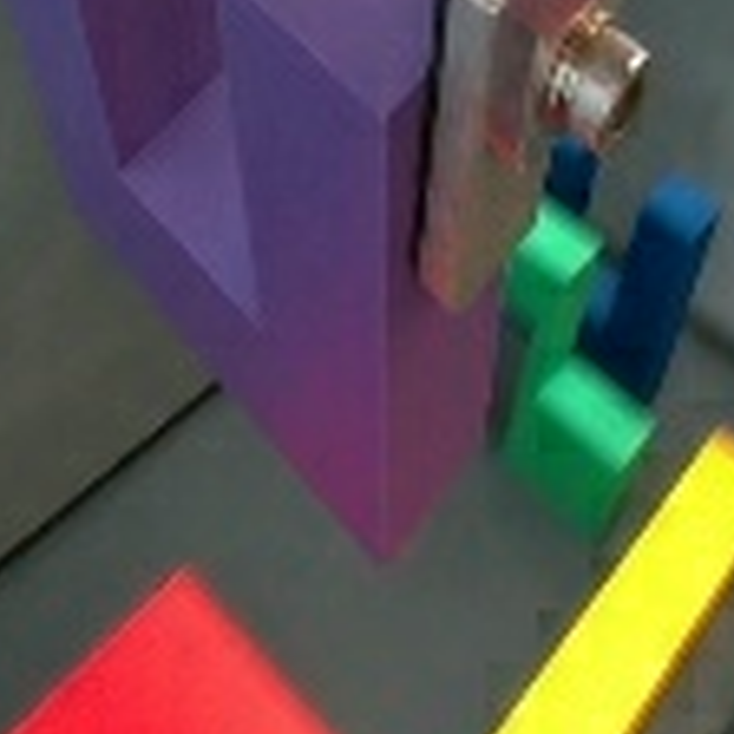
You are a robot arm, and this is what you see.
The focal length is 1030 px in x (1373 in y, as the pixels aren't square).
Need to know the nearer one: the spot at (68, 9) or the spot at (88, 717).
the spot at (68, 9)
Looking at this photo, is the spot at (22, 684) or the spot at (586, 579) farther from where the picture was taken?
the spot at (586, 579)
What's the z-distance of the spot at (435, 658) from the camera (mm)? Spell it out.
four hundred seventy-five millimetres
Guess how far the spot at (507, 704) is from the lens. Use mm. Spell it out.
four hundred sixty-six millimetres
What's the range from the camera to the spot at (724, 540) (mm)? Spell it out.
four hundred ninety-one millimetres
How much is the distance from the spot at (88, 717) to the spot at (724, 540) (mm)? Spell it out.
two hundred ninety-six millimetres
